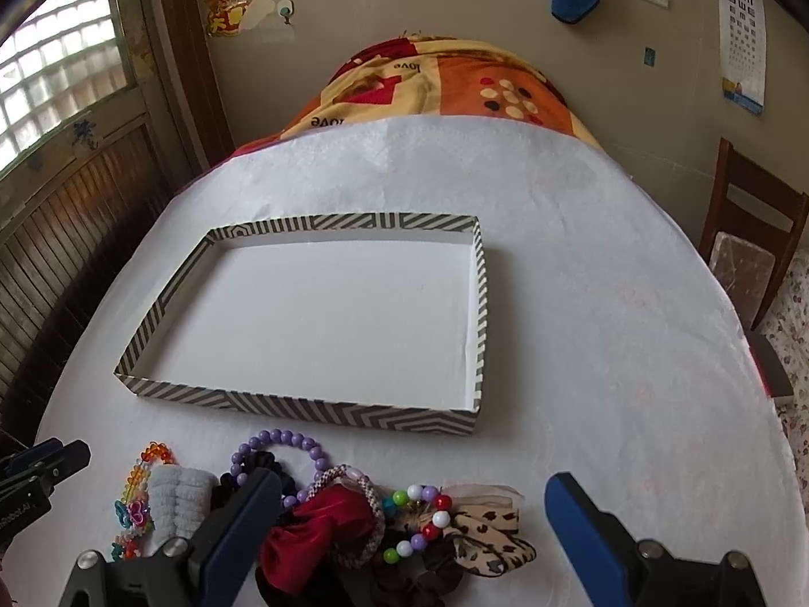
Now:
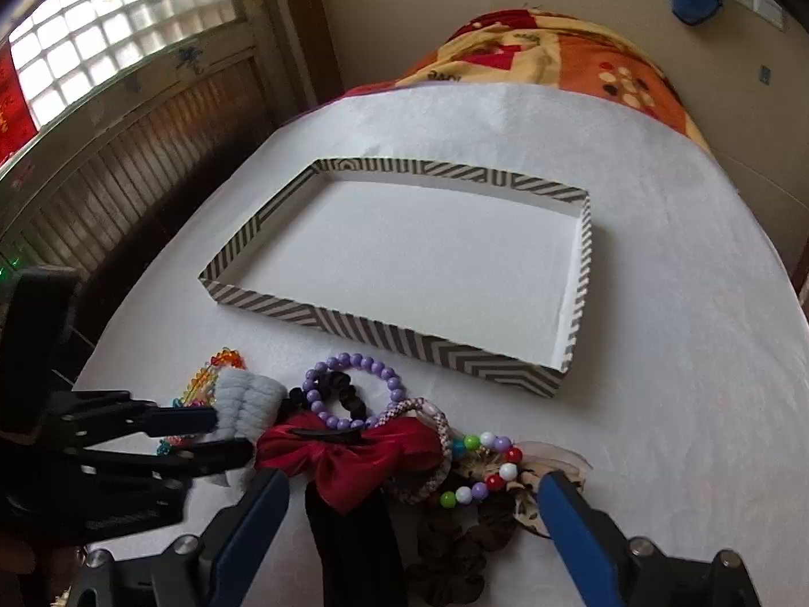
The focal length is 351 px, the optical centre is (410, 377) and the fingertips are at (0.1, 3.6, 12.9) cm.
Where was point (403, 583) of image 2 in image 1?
out of view
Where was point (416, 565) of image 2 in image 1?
out of view
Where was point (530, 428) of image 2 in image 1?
[455, 470]
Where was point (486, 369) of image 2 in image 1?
[401, 422]
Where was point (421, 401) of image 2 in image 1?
[344, 468]
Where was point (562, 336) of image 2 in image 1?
[471, 373]
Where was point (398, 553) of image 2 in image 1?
out of view
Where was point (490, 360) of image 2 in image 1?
[402, 414]
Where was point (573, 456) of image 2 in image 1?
[502, 489]
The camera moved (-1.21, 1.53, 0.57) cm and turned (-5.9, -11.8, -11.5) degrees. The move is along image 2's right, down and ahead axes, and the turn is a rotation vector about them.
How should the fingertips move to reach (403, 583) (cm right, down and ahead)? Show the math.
Same point in image 1: out of view, so can't triangulate
Estimated depth ≈ 16.7 cm
Right of the camera ≈ -0.4 cm
Down from the camera ≈ 11.2 cm
Offset = (right, down, depth) − fingertips = (-0.4, 11.2, 16.7) − (0.1, 3.6, 12.9) = (-0.5, 7.6, 3.8) cm
Between the fingers? no
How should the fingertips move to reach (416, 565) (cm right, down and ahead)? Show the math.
Same point in image 1: out of view, so can't triangulate
Estimated depth ≈ 17.1 cm
Right of the camera ≈ 0.3 cm
Down from the camera ≈ 10.2 cm
Offset = (right, down, depth) − fingertips = (0.3, 10.2, 17.1) − (0.1, 3.6, 12.9) = (0.2, 6.6, 4.2) cm
Between the fingers? no
